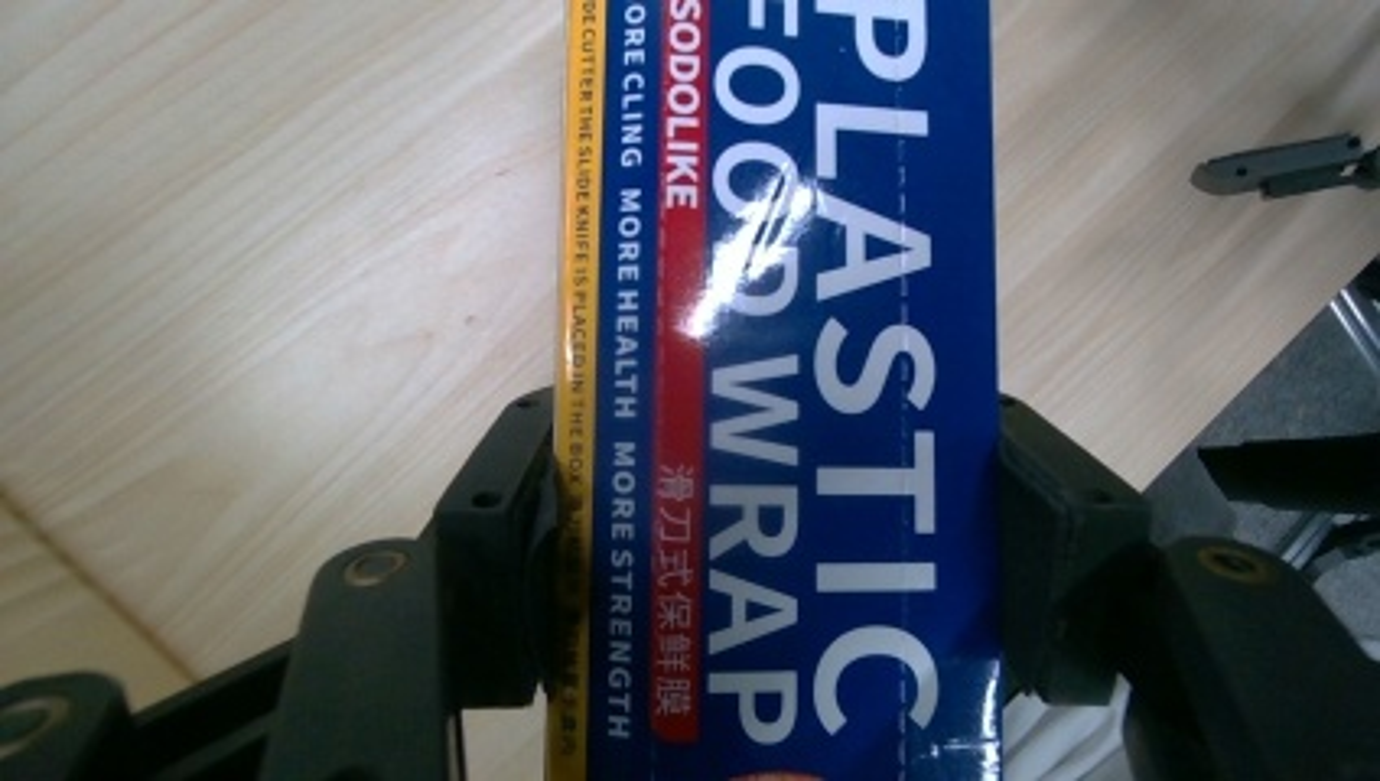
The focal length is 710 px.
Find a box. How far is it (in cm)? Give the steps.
Pixel: (779, 379)
Edges: (558, 390), (994, 390)
Size in pixels = 994 - 558 = 436 px
True size: about 5.3 cm
Depth = focal length * true size / size in pixels = 710 * 5.3 / 436 = 8.6 cm
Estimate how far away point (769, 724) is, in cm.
8.1
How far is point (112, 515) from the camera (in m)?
0.22
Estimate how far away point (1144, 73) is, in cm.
28.9
